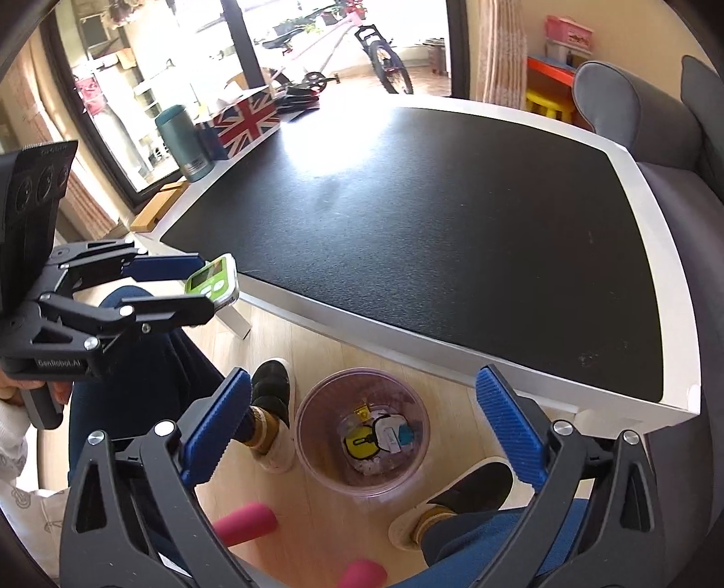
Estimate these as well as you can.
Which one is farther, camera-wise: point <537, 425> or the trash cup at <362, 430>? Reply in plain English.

Farther: the trash cup at <362, 430>

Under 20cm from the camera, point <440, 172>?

No.

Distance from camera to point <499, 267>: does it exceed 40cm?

No.

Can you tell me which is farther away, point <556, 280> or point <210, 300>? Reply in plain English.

point <556, 280>

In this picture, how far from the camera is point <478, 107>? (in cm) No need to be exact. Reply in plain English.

Roughly 43cm from the viewpoint.

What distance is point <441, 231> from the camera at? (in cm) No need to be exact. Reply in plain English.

Close to 25cm.

